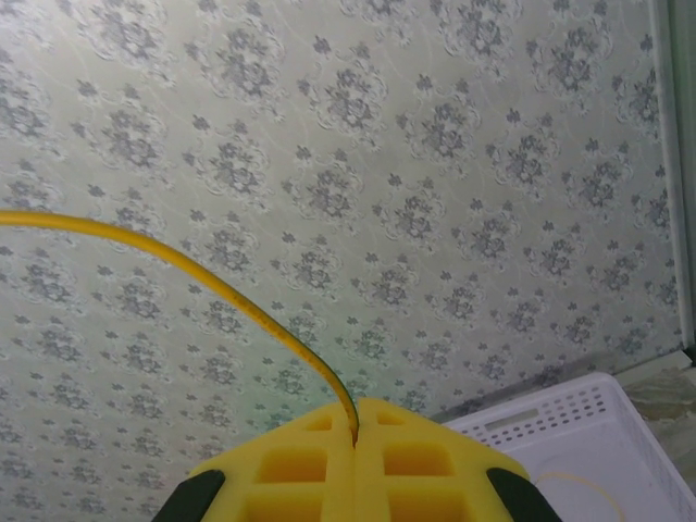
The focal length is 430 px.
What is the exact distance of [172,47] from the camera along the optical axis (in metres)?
0.316

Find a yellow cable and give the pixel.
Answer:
(219, 285)

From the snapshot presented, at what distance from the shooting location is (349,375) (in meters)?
0.535

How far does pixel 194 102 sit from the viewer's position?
0.339 m

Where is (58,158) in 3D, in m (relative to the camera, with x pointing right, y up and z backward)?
(-0.245, 0.087, -0.353)

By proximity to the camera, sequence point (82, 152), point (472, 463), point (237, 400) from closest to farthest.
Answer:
point (472, 463)
point (82, 152)
point (237, 400)

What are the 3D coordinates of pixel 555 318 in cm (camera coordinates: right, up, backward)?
(25.0, -6.9, -51.3)

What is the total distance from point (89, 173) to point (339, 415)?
372 millimetres

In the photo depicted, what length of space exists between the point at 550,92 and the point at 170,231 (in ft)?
1.189

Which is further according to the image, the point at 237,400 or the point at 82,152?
the point at 237,400

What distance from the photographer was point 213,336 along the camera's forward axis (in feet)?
1.569

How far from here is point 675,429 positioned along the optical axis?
491 mm

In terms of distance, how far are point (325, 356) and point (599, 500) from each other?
0.349 m

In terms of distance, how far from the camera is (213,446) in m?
0.592

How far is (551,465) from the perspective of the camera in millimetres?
521

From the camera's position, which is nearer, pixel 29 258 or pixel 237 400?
pixel 29 258

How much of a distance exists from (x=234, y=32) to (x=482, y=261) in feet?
1.042

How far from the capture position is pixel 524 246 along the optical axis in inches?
17.61
